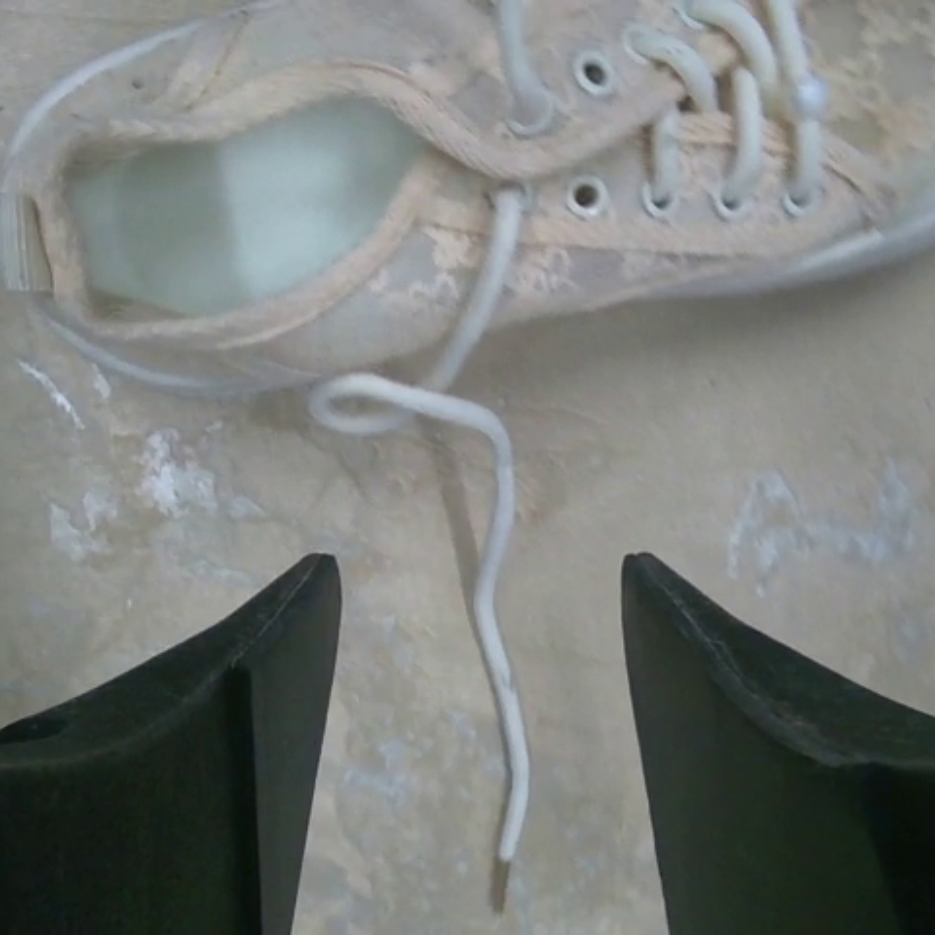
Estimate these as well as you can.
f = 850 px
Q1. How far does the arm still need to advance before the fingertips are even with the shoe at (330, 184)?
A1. 5.6 cm

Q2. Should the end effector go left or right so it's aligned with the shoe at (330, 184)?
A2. left

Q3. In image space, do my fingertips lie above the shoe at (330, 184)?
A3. no

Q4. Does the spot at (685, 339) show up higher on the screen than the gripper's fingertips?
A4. yes

